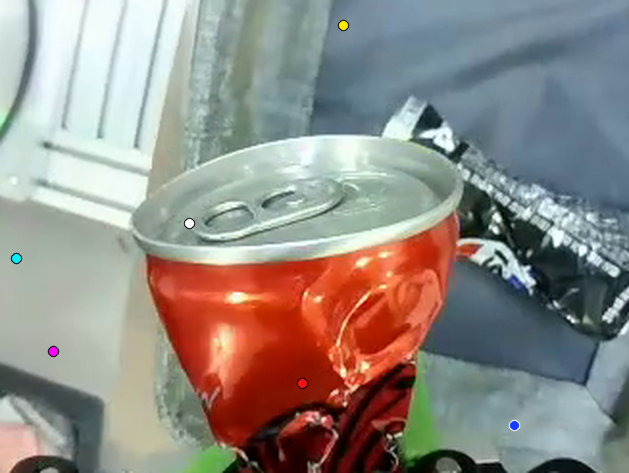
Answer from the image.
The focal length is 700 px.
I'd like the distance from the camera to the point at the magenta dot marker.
About 1.365 metres.

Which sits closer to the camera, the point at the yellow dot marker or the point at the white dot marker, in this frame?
The point at the white dot marker.

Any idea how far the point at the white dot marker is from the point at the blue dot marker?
About 0.253 metres.

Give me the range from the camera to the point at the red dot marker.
About 0.108 metres.

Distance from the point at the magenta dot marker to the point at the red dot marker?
About 1.386 metres.

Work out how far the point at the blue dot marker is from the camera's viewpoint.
About 0.322 metres.

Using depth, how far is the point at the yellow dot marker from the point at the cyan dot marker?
About 1.196 metres.

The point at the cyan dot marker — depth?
About 1.320 metres.

